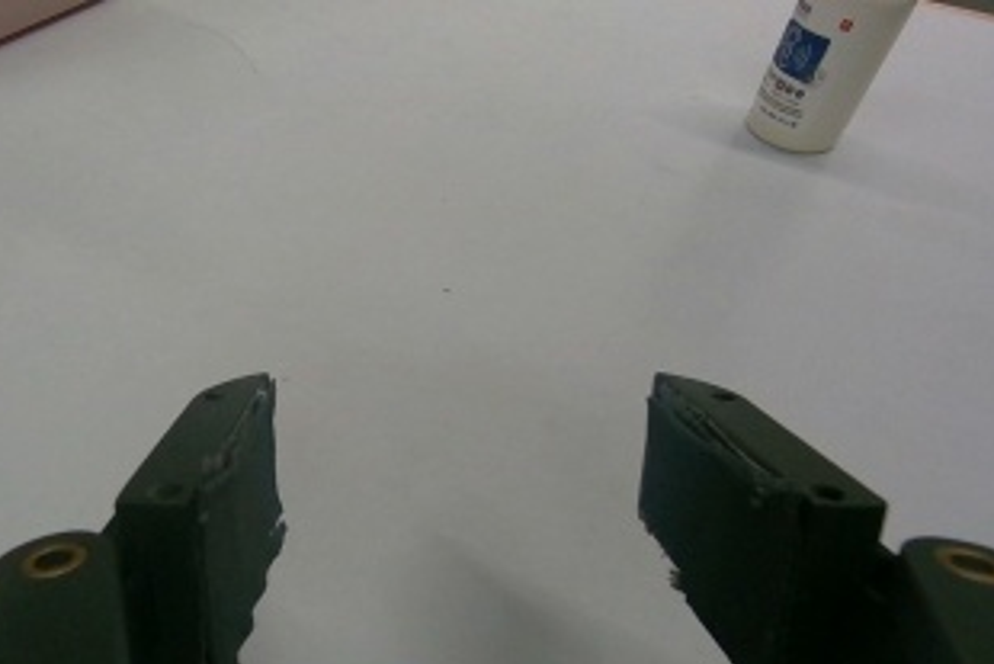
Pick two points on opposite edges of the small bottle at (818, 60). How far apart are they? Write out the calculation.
Actual size ≈ 3.1 cm
Endpoints: (781, 38), (867, 88)
Size in the image = √((867 − 781)² + (88 − 38)²) = 99 px
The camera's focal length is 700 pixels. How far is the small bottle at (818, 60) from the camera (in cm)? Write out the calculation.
Depth = focal length × actual size ÷ size in the image = 700 × 3.1 ÷ 99 = 21.9 cm
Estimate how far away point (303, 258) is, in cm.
19.3
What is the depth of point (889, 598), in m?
0.065
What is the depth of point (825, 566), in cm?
6.8
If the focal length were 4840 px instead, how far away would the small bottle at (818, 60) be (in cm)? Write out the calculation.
Depth = focal length × actual size ÷ size in the image = 4840 × 3.1 ÷ 99 = 151.6 cm
